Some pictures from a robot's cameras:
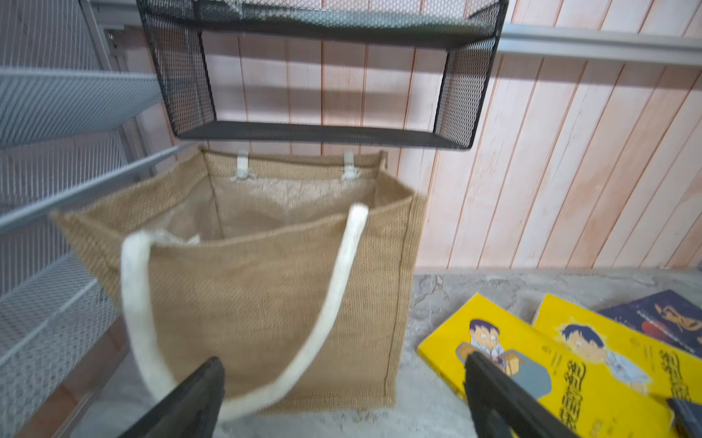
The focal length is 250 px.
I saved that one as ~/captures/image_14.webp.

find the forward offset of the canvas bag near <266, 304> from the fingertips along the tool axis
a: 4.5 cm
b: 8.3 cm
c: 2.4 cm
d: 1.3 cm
b

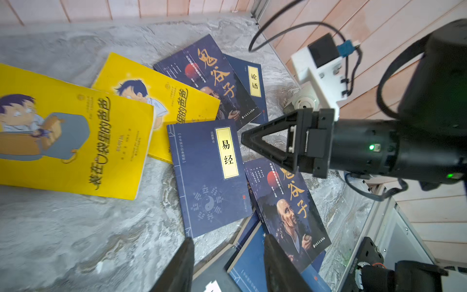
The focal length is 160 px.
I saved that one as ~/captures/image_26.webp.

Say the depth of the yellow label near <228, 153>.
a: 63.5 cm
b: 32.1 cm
b

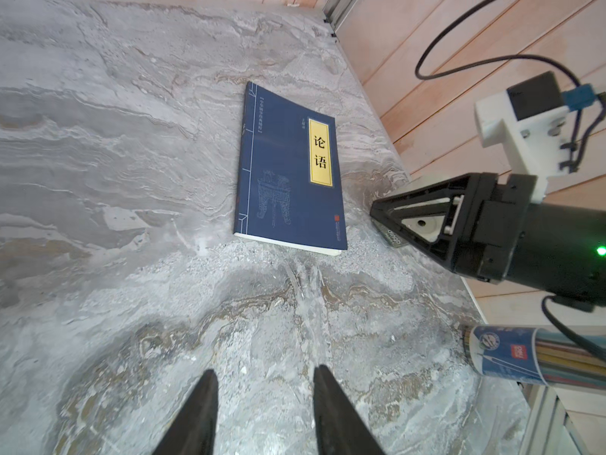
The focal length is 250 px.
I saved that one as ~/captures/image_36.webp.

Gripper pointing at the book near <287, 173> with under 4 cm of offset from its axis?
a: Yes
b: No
a

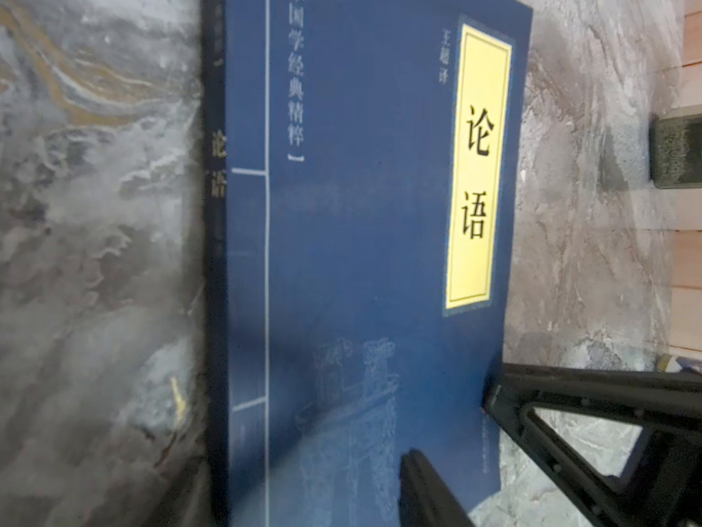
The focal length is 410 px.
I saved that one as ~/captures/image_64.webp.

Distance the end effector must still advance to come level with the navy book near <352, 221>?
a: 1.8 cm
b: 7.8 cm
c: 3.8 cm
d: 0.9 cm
c

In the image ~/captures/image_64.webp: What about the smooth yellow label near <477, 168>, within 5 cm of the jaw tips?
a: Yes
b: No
b

